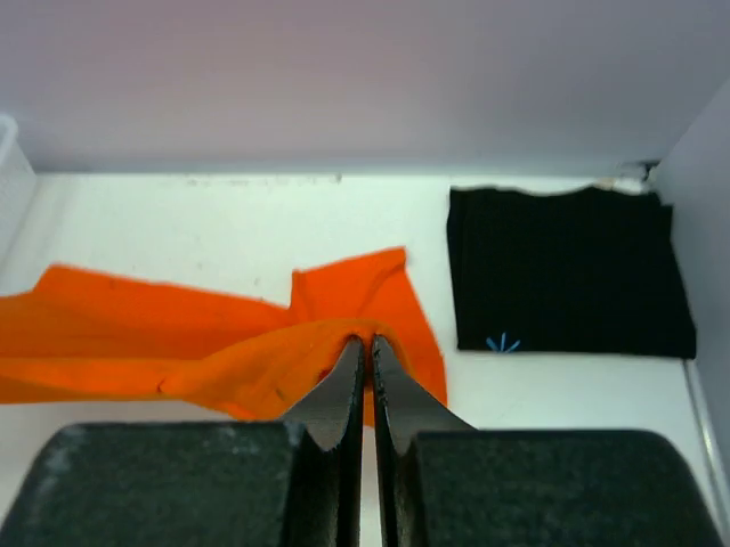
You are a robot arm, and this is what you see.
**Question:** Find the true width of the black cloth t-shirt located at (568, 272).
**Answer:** 28.8 cm wide.

